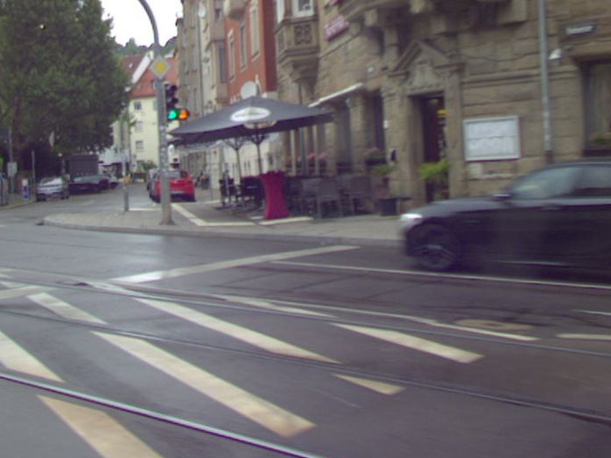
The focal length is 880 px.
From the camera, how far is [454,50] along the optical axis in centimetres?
1707

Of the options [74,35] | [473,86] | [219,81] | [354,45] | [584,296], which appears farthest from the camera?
[74,35]

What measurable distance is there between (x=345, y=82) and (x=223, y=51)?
2937 cm

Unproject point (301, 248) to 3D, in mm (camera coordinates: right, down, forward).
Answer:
(-93, 318, 15492)

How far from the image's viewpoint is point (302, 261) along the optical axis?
13.4 m

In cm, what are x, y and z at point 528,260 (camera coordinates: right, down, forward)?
(262, 35, 1109)

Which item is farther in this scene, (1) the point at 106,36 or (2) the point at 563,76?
(1) the point at 106,36

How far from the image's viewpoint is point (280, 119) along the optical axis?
2025cm

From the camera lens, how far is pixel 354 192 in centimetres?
1934

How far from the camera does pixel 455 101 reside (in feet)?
56.0

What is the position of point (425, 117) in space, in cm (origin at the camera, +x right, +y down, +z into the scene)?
(241, -226, 1854)

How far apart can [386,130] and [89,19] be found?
53786 millimetres

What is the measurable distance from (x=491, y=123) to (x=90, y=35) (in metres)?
57.5

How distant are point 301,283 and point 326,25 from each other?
14.5 m

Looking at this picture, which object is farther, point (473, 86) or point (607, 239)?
point (473, 86)

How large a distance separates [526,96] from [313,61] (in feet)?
34.8

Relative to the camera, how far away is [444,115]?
17317 mm

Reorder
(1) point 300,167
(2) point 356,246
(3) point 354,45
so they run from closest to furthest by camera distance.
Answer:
(2) point 356,246 → (3) point 354,45 → (1) point 300,167

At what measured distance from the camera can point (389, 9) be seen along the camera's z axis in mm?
17956

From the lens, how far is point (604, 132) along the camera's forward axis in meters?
15.9

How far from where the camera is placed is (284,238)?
1639 centimetres

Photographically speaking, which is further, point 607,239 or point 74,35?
point 74,35

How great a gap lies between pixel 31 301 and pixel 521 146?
10222 mm
